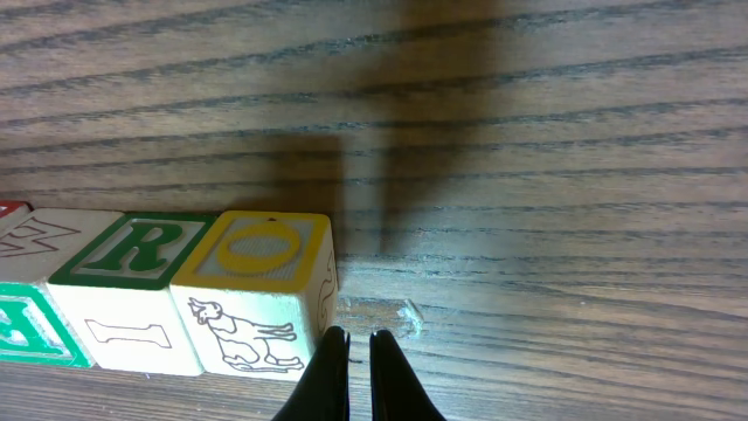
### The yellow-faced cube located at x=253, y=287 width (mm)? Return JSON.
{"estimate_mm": 40}

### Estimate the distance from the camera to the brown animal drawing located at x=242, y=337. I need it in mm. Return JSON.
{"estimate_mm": 87}

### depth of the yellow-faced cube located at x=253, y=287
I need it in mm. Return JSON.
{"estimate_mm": 81}

